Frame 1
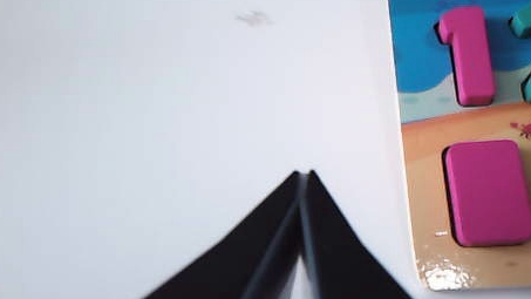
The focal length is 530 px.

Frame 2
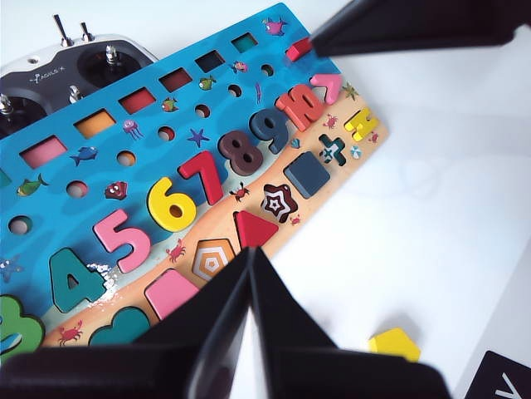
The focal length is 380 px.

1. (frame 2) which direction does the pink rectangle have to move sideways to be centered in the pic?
Right.
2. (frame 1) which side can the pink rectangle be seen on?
Right.
